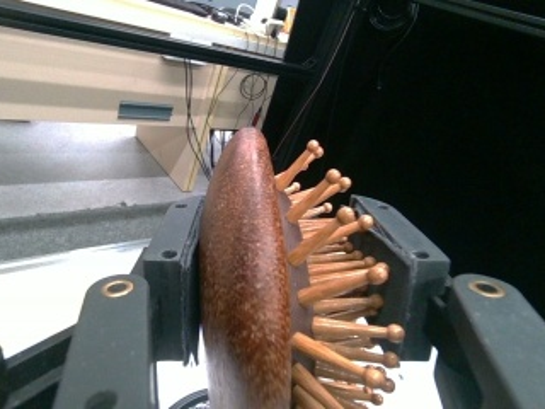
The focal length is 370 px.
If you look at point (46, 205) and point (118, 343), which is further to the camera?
point (46, 205)

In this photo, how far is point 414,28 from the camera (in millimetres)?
1254

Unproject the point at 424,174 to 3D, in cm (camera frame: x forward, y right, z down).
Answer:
(127.6, 50.3, -9.9)

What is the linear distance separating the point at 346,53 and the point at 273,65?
27.6 cm

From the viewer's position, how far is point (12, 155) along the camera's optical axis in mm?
1438

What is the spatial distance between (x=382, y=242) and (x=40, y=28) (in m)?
0.901

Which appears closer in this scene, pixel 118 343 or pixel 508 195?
pixel 118 343

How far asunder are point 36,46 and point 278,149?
2.796 feet

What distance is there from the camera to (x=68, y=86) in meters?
1.132

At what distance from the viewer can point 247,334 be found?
0.066 metres

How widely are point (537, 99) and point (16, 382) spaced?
124.7 centimetres

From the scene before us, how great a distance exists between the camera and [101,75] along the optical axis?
1173mm

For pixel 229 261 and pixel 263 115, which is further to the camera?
pixel 263 115

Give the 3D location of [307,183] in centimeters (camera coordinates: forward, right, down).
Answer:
(156.0, 14.0, -8.8)

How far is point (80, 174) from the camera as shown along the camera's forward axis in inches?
59.36

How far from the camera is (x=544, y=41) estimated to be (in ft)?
3.259

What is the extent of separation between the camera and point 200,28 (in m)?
1.263
